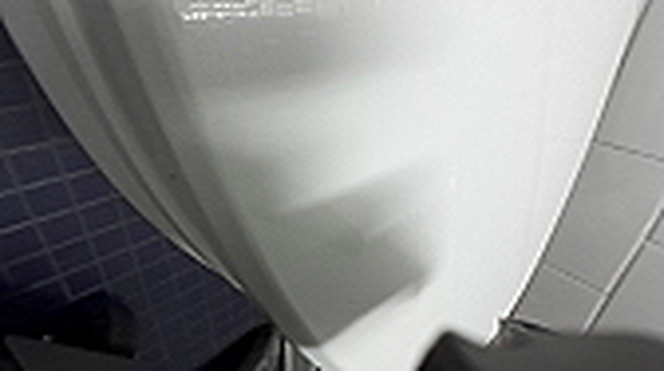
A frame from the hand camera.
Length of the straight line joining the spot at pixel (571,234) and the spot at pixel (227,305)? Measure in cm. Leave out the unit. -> 70.6
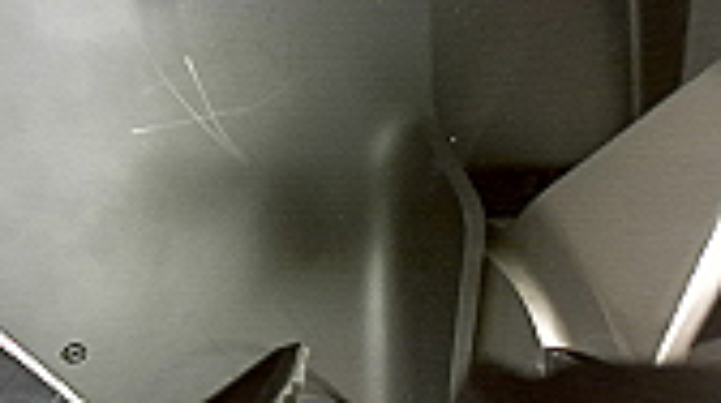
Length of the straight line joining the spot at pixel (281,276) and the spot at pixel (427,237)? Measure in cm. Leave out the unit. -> 7.5
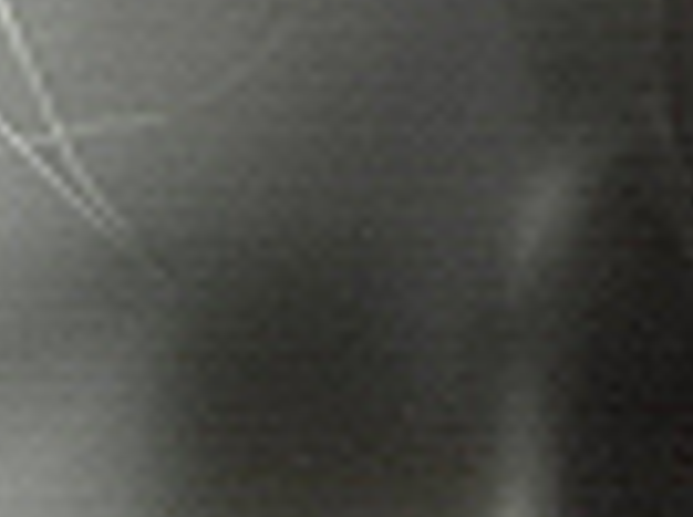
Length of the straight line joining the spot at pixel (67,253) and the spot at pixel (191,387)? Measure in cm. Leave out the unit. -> 3.0
